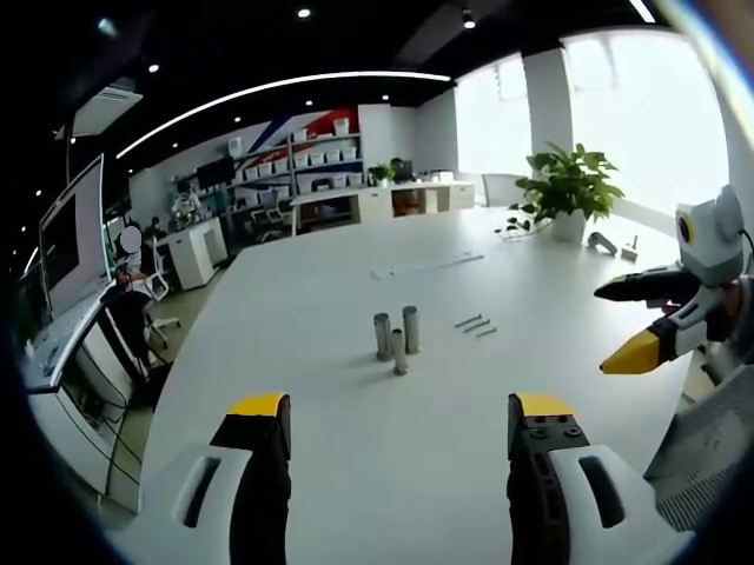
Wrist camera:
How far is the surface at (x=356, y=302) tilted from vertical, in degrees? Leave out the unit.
90
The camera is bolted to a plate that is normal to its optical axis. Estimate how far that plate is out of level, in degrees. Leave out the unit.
64
